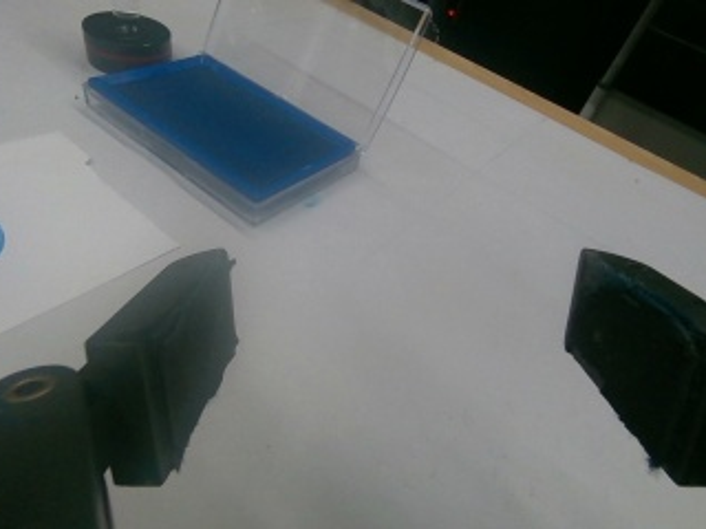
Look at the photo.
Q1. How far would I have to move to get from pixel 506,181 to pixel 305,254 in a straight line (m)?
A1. About 0.165 m.

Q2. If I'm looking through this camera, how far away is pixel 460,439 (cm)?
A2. About 17.8 cm.

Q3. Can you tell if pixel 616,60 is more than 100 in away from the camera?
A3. No.

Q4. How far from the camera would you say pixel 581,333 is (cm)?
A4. About 9.2 cm.

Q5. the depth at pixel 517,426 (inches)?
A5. About 7.4 in.

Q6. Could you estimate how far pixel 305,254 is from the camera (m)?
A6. About 0.230 m.

